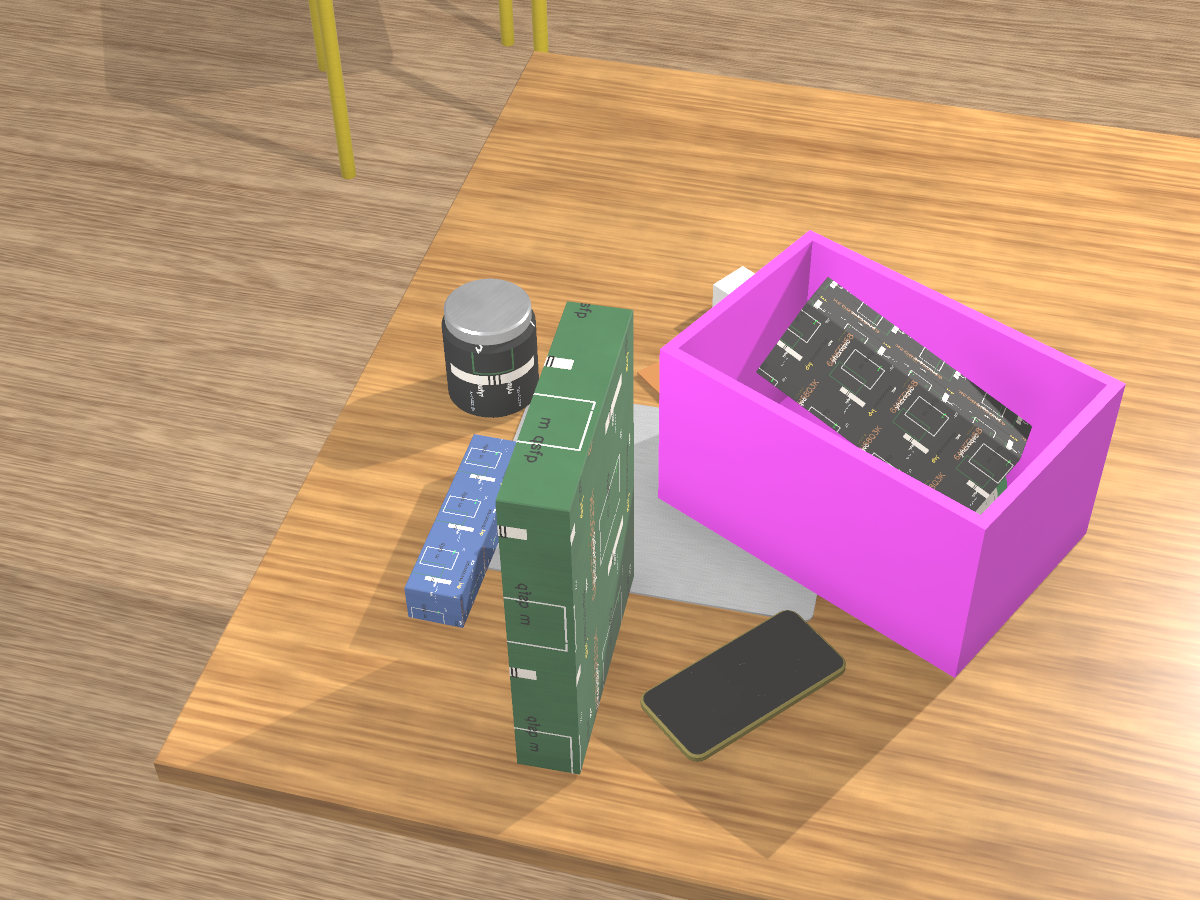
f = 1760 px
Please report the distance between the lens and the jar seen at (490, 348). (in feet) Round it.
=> 5
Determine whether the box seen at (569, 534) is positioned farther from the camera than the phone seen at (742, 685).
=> No.
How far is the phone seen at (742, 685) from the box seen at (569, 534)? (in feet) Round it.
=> 1
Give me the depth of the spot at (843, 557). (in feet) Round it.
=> 5
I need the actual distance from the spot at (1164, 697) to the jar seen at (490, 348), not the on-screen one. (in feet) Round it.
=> 2
